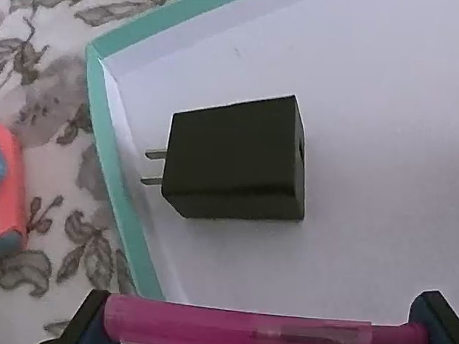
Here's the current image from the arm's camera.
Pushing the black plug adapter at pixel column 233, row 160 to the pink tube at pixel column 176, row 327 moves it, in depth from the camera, closer
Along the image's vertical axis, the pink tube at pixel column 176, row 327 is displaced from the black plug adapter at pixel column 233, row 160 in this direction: down.
